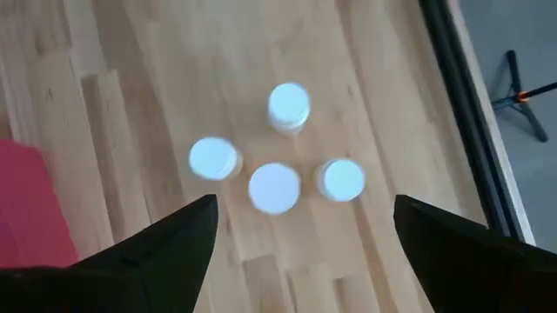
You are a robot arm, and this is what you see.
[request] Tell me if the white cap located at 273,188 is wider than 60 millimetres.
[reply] no
